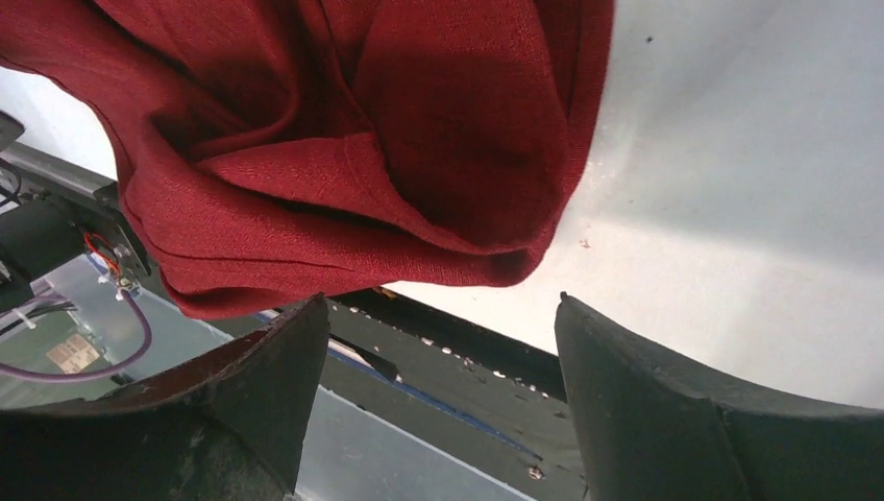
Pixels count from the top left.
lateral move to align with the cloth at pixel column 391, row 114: 1.9 cm left
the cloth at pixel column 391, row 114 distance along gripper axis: 6.4 cm
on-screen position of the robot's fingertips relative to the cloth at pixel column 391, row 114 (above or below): below
